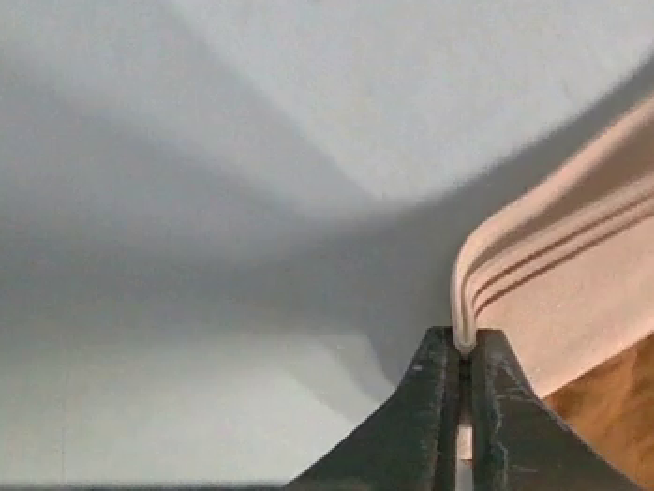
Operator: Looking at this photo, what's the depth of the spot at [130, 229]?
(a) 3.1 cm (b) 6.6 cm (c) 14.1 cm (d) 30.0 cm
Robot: (c) 14.1 cm
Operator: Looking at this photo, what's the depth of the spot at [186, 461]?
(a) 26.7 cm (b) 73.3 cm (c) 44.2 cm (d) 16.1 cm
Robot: (d) 16.1 cm
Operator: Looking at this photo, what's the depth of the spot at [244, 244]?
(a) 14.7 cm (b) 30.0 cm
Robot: (a) 14.7 cm
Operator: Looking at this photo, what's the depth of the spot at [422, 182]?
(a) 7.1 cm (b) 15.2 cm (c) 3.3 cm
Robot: (b) 15.2 cm
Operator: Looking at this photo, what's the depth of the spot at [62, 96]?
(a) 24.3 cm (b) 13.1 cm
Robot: (b) 13.1 cm
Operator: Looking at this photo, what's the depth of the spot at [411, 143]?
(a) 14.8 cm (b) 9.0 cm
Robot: (a) 14.8 cm
